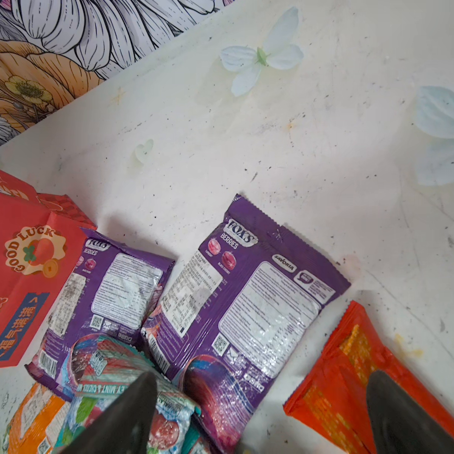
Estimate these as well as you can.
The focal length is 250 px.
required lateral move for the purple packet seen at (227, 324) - left
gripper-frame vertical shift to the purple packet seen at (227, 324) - down 6 centimeters
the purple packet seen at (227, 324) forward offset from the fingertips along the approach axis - 9 centimeters
